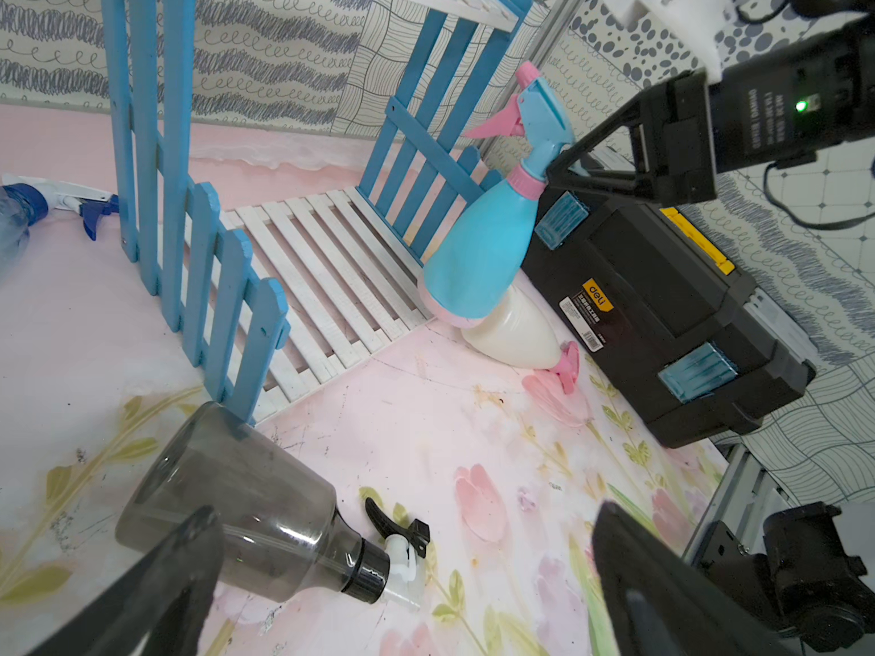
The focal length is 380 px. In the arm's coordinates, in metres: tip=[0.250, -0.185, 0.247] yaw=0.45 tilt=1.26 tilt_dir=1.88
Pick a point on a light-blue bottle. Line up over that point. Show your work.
Light-blue bottle: at (473, 266)
Going straight down, the gripper lands at: (269, 635)
Gap right in the image ≈ 0.104 m
Gap up in the image ≈ 0.238 m
Image right, in the arm's axes = (cos(yaw), sin(yaw)) = (cos(0.45), sin(0.45)) = (0.900, 0.435)
Image up, in the arm's axes = (-sin(yaw), cos(yaw)) = (-0.435, 0.900)
Move = gap right * image right + gap up * image up = 0.104 * (0.900, 0.435) + 0.238 * (-0.435, 0.900) = (-0.010, 0.259) m
Goal = tip + move = (0.250, -0.185) + (-0.010, 0.259) = (0.240, 0.074) m
Distance to move = sqrt((-0.010)^2 + 0.259^2) = 0.259 m
Lined up to begin with (within 0.02 m)? 0.259 >= 0.02, so no
